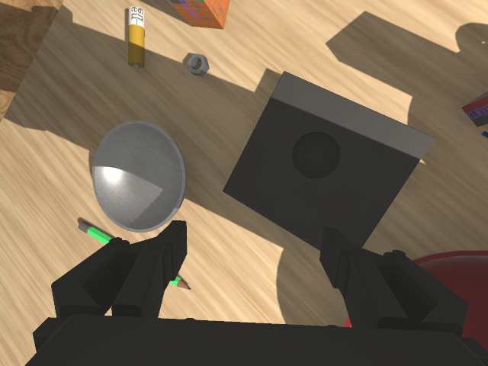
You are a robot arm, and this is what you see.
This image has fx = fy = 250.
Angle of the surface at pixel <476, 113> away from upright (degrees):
0°
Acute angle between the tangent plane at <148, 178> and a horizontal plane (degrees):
0°
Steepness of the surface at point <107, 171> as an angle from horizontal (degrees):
58°
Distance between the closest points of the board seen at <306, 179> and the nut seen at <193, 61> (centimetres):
7 centimeters
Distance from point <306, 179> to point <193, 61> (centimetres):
14 centimeters
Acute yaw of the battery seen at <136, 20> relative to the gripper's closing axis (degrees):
90°
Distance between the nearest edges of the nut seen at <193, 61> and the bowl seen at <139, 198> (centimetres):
6 centimeters
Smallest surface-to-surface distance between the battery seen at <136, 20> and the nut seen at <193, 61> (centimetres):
5 centimeters
